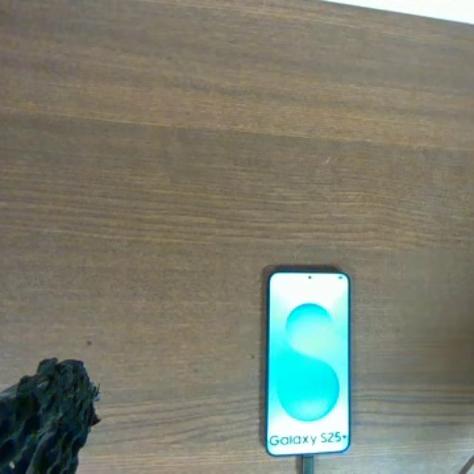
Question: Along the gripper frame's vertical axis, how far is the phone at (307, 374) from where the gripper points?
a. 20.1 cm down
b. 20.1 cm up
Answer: a

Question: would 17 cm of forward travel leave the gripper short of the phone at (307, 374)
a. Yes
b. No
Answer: a

